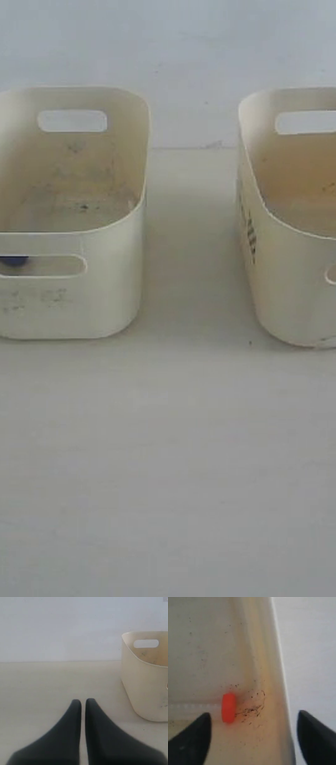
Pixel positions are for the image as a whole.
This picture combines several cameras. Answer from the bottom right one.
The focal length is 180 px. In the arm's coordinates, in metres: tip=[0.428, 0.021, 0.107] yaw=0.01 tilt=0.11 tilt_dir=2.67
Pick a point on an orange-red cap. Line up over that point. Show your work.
Orange-red cap: pixel (229, 707)
Where the gripper would land: (261, 677)
Error right in the image ≈ -0.037 m
Error up in the image ≈ -0.038 m
Image right, in the arm's axes = (cos(yaw), sin(yaw)) = (cos(0.01), sin(0.01)) = (1.000, 0.010)
Image up, in the arm's axes = (-sin(yaw), cos(yaw)) = (-0.010, 1.000)
Move = error right × image right + error up × image up = -0.037 × (1.000, 0.010) + (-0.038) × (-0.010, 1.000) = (-0.037, -0.038) m
New position = tip + move = (0.428, 0.021) + (-0.037, -0.038) = (0.391, -0.017) m
Distance to move = √((-0.037)² + (-0.038)²) = 0.053 m
Lined up to begin with (within 0.02 m)? 0.053 ≥ 0.02, so no
